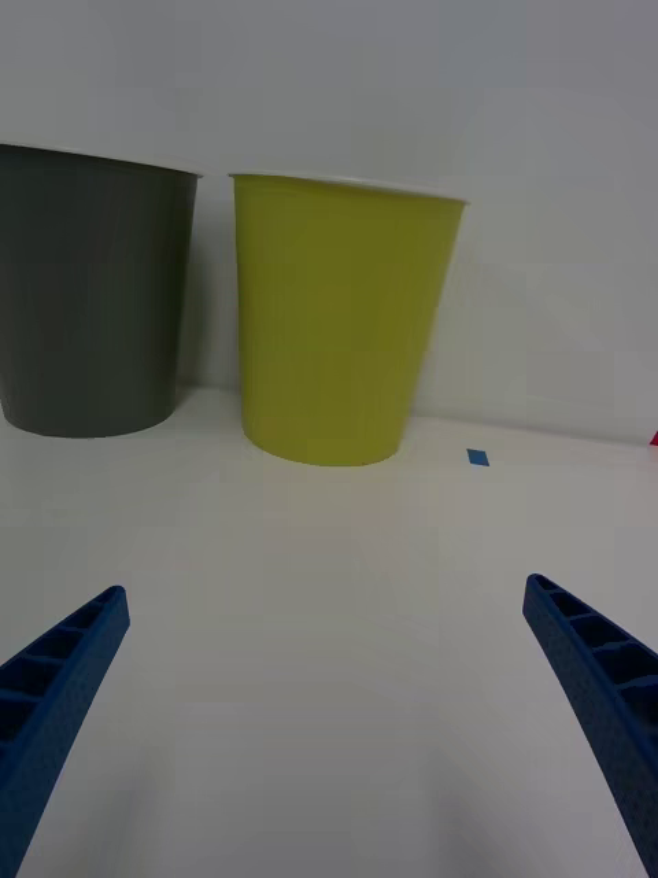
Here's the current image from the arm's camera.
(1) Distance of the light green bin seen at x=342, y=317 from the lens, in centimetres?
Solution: 41.9 centimetres
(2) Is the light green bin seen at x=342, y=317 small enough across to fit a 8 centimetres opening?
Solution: No
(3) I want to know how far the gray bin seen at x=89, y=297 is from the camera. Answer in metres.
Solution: 0.422 metres
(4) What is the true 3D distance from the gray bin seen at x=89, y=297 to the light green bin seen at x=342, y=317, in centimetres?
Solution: 20.0 centimetres
